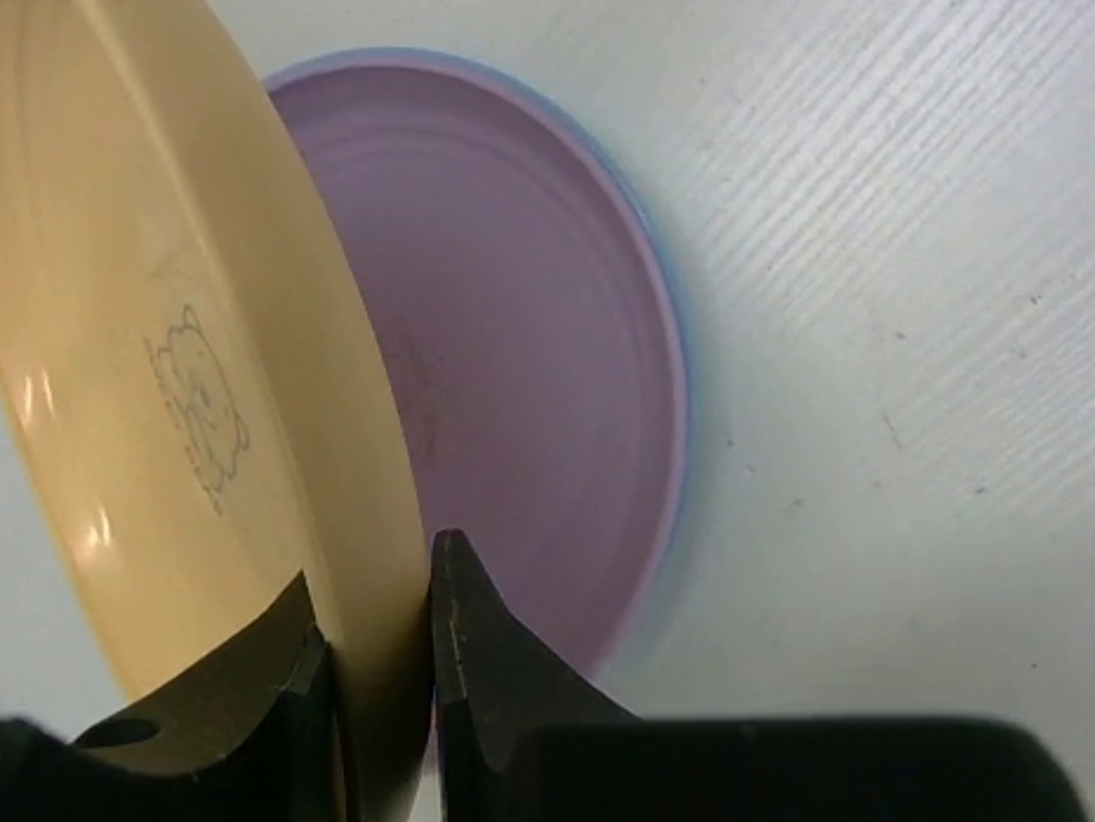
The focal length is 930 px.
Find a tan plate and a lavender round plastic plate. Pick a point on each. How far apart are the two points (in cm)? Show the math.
Tan plate: at (175, 328), depth ≈ 19.3 cm
Lavender round plastic plate: at (493, 236), depth ≈ 25.8 cm
Offset in the image plane ≈ 7.7 cm
Depth offset = 25.8 − 19.3 = 6.5 cm
Straight-line distance = √(offset in the image plane² + depth offset²) = √(7.7² + 6.5²) = 10.1 cm
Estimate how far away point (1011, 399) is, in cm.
20.9
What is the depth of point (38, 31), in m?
0.177
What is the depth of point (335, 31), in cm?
28.6
